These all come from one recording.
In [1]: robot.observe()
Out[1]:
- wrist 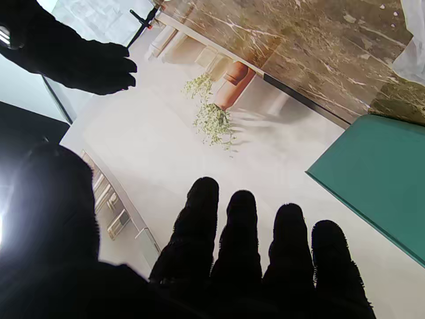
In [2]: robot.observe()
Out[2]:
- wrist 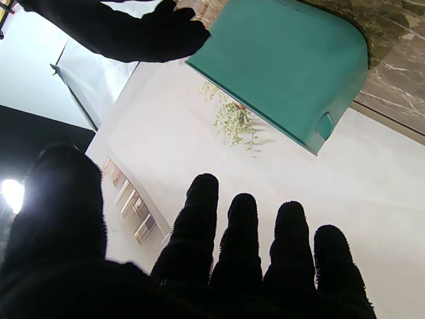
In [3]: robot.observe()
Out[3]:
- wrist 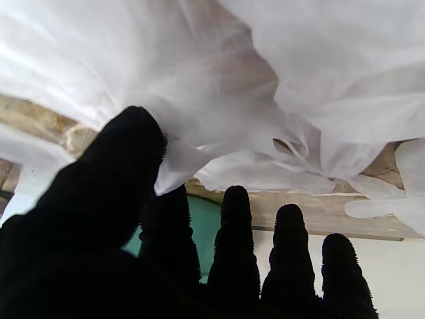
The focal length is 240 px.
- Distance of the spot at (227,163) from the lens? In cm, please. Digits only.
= 18.5
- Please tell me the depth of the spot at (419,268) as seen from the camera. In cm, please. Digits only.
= 39.7
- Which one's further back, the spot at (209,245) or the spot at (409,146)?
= spot at (209,245)
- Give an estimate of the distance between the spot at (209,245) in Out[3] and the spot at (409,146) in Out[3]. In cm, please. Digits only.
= 26.4
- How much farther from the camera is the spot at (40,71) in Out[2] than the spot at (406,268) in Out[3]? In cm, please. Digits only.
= 252.8
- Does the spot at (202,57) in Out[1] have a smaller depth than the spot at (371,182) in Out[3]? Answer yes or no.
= no
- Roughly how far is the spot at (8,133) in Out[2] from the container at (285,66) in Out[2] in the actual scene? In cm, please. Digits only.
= 383.6
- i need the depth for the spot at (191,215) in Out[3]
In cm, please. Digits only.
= 32.2
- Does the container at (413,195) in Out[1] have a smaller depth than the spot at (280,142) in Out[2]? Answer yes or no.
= yes
